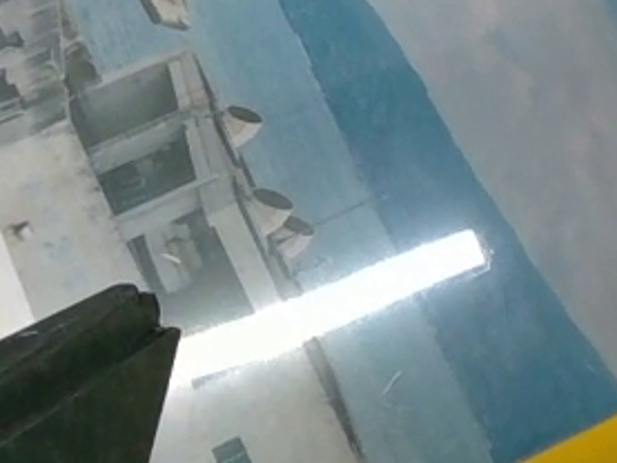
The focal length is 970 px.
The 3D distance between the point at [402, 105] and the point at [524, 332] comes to 0.07 meters.
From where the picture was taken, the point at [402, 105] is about 0.28 meters away.
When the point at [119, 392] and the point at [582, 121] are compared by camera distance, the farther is the point at [582, 121].
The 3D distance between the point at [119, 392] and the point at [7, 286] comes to 0.16 meters.
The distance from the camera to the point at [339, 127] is 0.28 meters.
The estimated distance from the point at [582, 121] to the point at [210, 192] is 0.11 meters.
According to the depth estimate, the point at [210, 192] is 0.28 meters from the camera.
